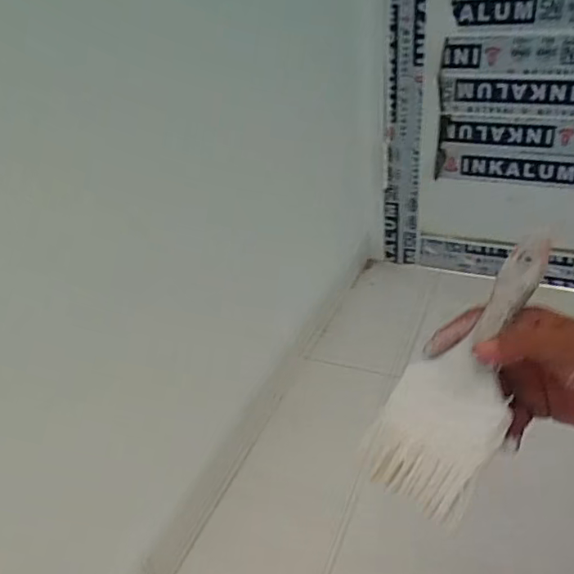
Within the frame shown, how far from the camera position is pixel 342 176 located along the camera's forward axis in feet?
4.067

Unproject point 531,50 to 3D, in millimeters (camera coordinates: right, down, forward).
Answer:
(445, -430, 1012)

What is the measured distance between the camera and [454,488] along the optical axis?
34.7 cm

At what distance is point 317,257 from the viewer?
4.471 ft

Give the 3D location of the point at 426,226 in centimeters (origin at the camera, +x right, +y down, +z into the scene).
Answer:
(31.8, -13.7, 127.0)

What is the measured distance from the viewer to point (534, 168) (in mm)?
1105

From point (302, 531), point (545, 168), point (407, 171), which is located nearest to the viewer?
point (302, 531)

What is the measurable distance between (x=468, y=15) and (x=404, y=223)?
1.458ft

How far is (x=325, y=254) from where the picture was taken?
1.360m

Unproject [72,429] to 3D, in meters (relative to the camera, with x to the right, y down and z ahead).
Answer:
(-0.314, 0.208, 0.814)

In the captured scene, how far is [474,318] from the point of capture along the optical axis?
392mm

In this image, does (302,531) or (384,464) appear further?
(302,531)

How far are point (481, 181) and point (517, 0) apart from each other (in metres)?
0.336

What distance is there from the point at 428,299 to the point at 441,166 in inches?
11.33

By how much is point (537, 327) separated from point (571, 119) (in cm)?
83.0

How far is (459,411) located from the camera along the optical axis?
36.8cm

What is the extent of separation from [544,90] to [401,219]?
15.43 inches

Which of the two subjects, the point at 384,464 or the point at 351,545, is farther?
the point at 351,545

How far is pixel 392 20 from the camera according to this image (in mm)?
1052

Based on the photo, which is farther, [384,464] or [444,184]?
[444,184]

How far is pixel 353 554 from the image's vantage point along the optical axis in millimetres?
723

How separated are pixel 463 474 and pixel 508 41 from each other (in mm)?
921

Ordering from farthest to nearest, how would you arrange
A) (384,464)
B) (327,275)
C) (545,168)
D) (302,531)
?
(327,275) → (545,168) → (302,531) → (384,464)
